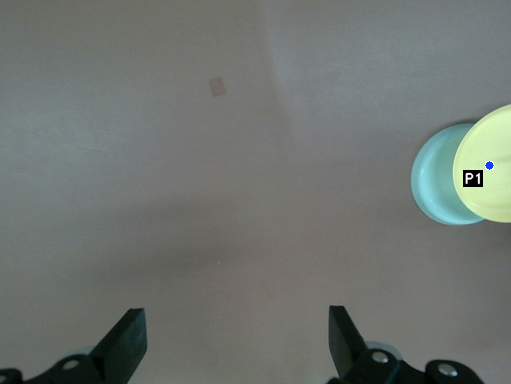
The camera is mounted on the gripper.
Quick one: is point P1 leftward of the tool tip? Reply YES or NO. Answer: NO
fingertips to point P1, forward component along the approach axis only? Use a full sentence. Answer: Looking down the gripper's axis, the fingertips are behind point P1 by 24.3 cm.
